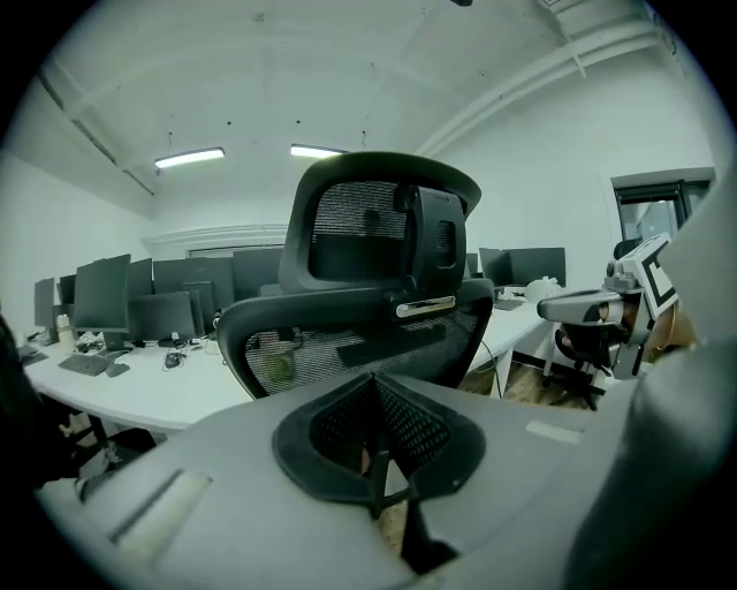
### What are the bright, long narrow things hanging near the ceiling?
They are strip lights.

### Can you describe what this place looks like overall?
This is a fisheye view of an office with white walls, a high pale ceiling and strip lights. White desks hold many dark computer monitors, and a mesh-backed chair stands in the middle of the view. In front of it is a grey surface with a black gripper-like part, and on the right is some equipment with a black-and-white marker.

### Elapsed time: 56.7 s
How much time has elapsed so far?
The elapsed time is 56.7 s.

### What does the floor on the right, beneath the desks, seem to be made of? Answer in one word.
Wood

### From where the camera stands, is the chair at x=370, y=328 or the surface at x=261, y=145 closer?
the chair at x=370, y=328

